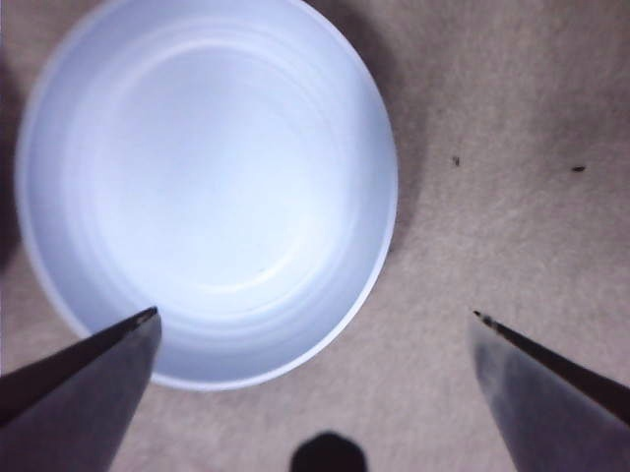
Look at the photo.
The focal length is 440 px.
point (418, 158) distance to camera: 0.220 m
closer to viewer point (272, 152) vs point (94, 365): point (94, 365)
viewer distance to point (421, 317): 0.227 m
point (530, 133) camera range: 0.208 m
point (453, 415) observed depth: 0.228 m
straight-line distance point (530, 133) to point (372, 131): 0.073 m
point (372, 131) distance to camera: 0.209 m
